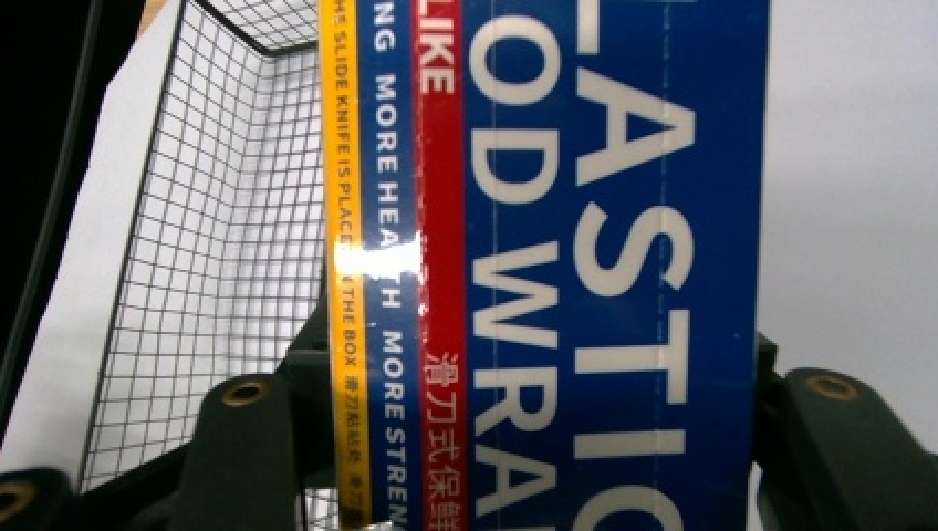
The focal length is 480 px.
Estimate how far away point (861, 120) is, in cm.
21.8
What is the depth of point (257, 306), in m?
0.324
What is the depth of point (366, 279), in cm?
6.6
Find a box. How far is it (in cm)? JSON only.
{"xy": [545, 125], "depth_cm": 6.3}
